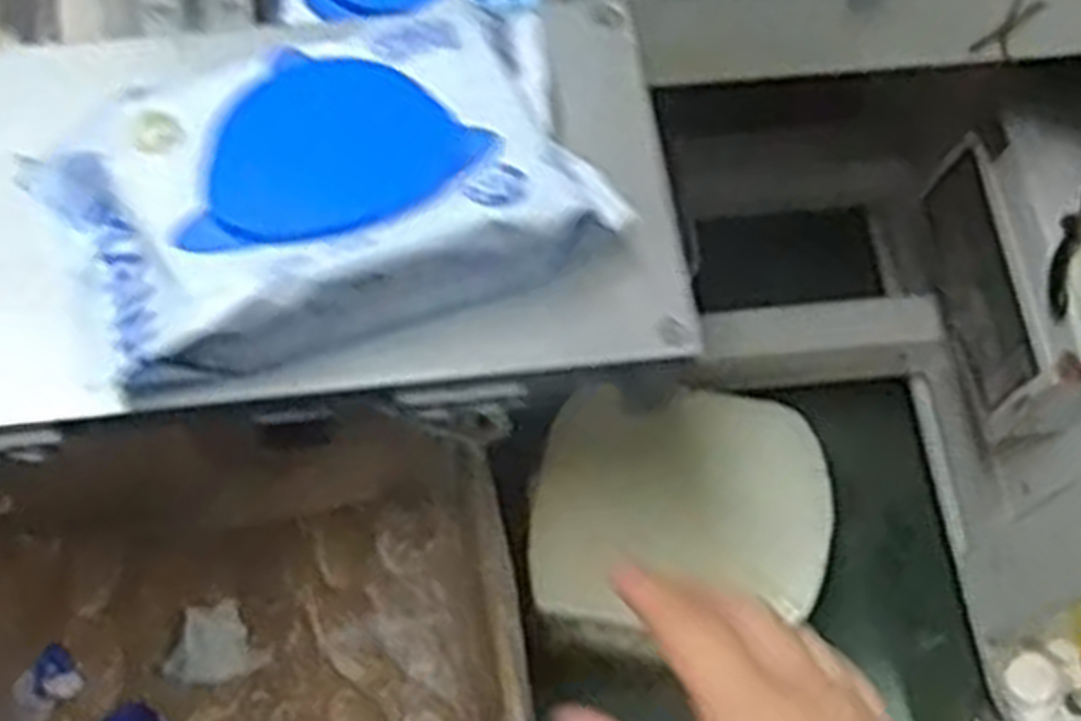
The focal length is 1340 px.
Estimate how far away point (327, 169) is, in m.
0.500
